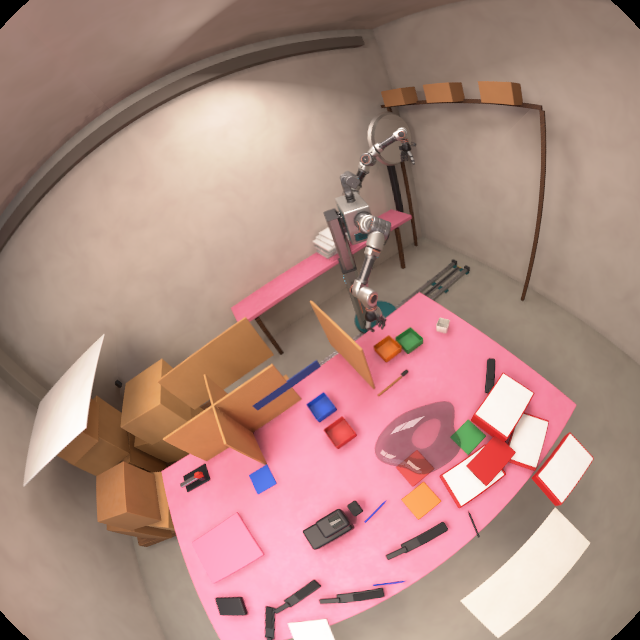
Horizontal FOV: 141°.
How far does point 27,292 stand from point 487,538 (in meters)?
4.294

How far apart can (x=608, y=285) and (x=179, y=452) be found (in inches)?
172.36

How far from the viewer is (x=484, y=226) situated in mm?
2452

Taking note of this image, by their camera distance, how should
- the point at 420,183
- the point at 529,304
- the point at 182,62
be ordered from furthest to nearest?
the point at 420,183
the point at 529,304
the point at 182,62

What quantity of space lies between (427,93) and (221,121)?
1.781 meters

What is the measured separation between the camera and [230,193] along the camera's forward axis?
2054 mm

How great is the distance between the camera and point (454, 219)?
280.7cm

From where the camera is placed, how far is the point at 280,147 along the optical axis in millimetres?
2031

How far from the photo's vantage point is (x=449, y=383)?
4.245 feet

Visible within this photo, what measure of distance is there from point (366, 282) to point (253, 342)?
3.029 ft

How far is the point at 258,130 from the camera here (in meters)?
1.846

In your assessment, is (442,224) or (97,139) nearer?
(97,139)

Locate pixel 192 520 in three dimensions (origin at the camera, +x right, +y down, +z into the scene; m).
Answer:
(-0.786, 1.237, 1.136)

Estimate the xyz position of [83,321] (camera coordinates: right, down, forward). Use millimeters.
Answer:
(-2314, 15, 1810)

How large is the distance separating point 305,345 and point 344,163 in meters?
2.041

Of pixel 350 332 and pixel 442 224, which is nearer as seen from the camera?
pixel 350 332

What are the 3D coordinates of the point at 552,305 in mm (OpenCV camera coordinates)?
(2537, -158, 2043)

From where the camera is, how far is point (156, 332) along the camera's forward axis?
7.622ft

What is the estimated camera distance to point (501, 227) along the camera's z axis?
7.352 feet

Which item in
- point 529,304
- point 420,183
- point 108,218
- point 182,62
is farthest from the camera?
point 420,183

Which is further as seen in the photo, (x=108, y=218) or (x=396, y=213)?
(x=396, y=213)

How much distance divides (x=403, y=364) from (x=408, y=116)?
9.193 feet

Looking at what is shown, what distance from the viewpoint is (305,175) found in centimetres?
230.3
